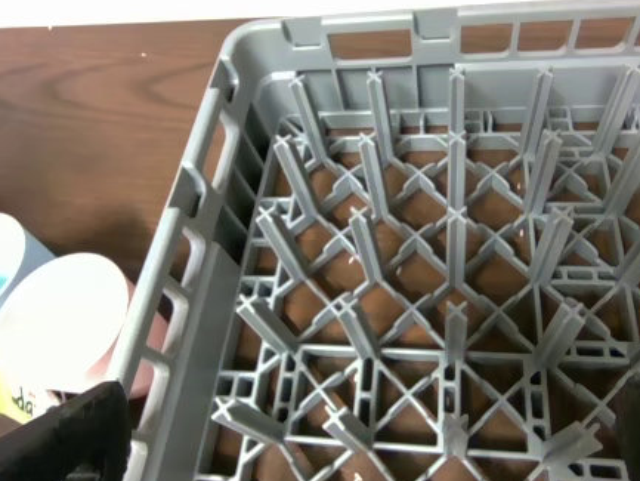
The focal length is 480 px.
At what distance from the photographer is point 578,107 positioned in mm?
350

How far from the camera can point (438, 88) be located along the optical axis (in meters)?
0.369

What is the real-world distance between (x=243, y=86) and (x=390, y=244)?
0.158 m

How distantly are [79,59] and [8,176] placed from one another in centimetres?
16.0

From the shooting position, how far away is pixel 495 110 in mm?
366

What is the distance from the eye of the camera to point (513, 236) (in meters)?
0.318

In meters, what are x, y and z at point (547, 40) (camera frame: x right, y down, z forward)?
(0.164, -0.144, 0.329)

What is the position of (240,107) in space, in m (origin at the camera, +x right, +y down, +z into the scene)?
(-0.057, -0.097, 0.359)

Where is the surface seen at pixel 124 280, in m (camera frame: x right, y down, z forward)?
(-0.107, 0.022, 0.279)

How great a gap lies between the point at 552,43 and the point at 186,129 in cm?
32.1

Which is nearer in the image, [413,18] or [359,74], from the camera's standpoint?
[413,18]

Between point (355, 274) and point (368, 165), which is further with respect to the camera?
point (355, 274)

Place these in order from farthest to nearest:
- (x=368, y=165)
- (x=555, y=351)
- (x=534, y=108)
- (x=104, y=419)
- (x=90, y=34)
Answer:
(x=90, y=34), (x=534, y=108), (x=368, y=165), (x=555, y=351), (x=104, y=419)

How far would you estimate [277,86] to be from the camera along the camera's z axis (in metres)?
0.386

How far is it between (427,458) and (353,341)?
79mm

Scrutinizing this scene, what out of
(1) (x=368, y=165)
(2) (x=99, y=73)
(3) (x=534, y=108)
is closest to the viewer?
(1) (x=368, y=165)

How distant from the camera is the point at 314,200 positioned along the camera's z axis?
35.0 centimetres

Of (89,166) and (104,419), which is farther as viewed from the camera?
(89,166)

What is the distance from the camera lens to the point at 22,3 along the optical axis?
58.5cm

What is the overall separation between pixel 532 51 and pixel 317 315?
0.793 ft

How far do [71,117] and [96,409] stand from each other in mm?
492

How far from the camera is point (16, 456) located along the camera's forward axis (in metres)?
0.071

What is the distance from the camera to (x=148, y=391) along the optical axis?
0.914 feet
